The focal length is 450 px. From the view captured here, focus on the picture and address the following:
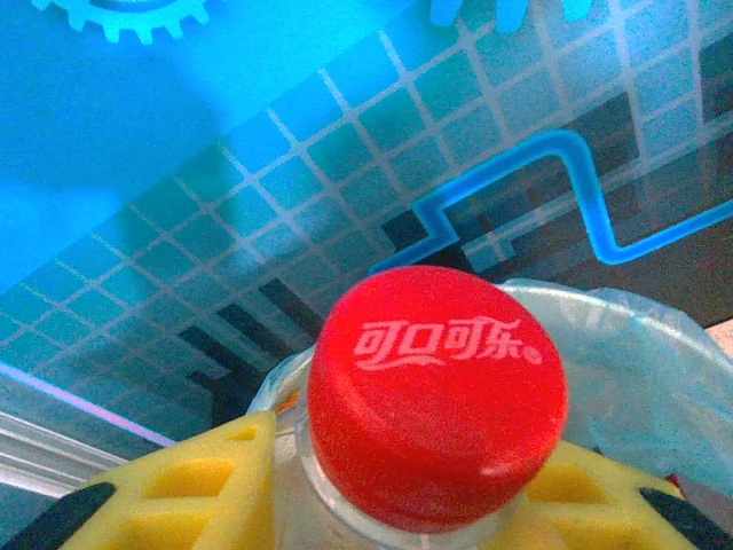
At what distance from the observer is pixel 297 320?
1.220 feet

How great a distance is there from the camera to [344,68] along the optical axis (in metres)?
0.24

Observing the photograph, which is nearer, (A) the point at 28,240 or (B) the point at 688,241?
(A) the point at 28,240

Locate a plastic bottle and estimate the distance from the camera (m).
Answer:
(332, 504), 0.062 m

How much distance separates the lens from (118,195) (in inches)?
11.01

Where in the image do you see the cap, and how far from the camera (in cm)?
[435,384], 5.3 cm

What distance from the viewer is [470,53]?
24.4 centimetres

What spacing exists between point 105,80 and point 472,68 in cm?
20.0

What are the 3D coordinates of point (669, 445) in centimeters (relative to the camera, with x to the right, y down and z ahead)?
(11.6, 6.5, 16.9)

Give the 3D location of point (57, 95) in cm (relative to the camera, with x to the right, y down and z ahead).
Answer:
(-16.6, -9.6, 23.7)

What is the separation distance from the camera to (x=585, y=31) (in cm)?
24.2

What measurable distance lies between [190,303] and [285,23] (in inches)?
8.49

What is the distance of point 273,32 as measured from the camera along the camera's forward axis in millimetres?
228

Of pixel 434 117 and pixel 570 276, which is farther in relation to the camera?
pixel 570 276

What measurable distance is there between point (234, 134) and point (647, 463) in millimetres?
266

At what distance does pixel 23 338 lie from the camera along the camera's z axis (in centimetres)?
35.4

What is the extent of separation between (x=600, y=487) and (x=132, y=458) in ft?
1.80

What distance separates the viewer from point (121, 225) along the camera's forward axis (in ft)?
0.97

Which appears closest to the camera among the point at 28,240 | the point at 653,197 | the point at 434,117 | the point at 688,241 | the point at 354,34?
the point at 354,34
